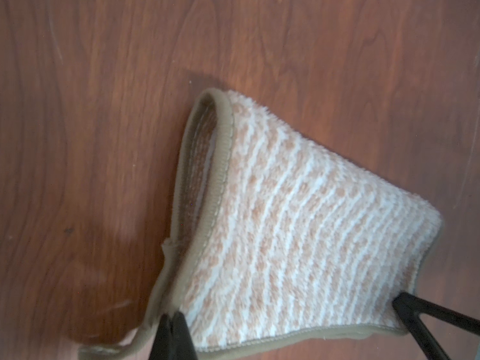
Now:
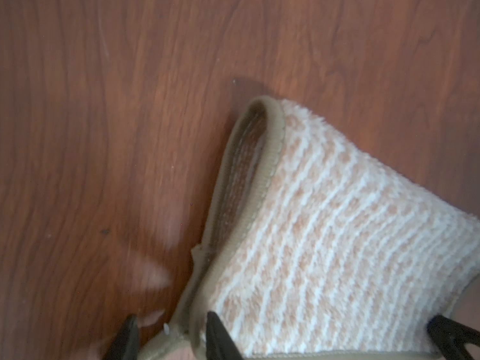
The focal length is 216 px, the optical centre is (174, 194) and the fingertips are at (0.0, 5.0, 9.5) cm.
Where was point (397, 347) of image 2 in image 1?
[356, 320]
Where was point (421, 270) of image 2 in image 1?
[377, 249]
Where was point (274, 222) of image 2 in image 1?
[240, 208]
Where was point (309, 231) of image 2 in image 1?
[266, 216]
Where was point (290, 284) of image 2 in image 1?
[254, 269]
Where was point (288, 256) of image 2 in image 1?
[250, 242]
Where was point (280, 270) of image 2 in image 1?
[247, 257]
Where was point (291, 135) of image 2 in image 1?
[239, 121]
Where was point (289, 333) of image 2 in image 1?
[258, 316]
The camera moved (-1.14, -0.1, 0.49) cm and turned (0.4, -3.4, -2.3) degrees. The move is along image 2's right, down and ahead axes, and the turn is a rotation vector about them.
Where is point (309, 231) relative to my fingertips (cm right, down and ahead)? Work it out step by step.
Match in image 1: (266, 216)
Lens distortion: small
With the camera's turn undone = (266, 216) rotated by (-0.4, 3.4, 2.3) degrees = (281, 222)
Shift in x = 281 − 309 = -28 px
Pixels from centre = 281 − 174 = 107 px
Depth = (focal length × move right − pixels from centre × move ahead) / shift = (216 × (-1.14) − 107 × 0.49) / (-28) = (-246.24 − 52.43) / (-28) = -298.67 / (-28) = 10.7 cm
Right of the camera = (x − centre x) × depth / focal length = (309 − 174) × 10.7 / 216 = 6.7 cm
Down from the camera = (y − centre y) × depth / focal length = (231 − 194) × 10.7 / 216 = 1.8 cm
Offset = (right, down, depth) − fingertips = (6.7, 1.8, 10.7) − (0.0, 5.0, 9.5) = (6.7, -3.2, 1.2) cm
Between the fingers? no
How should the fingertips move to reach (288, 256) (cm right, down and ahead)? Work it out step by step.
Match in image 1: (250, 242)
Lens distortion: small
With the camera's turn undone = (250, 242) rotated by (-0.4, 3.4, 2.3) degrees = (263, 248)
Shift in x = 263 − 288 = -25 px
Pixels from centre = 263 − 174 = 89 px
Depth = (focal length × move right − pixels from centre × move ahead) / shift = (216 × (-1.14) − 89 × 0.49) / (-25) = (-246.24 − 43.61) / (-25) = -289.85 / (-25) = 11.6 cm
Right of the camera ≈ 6.1 cm
Down from the camera ≈ 3.1 cm
Offset = (right, down, depth) − fingertips = (6.1, 3.1, 11.6) − (0.0, 5.0, 9.5) = (6.1, -1.9, 2.1) cm
Between the fingers? no
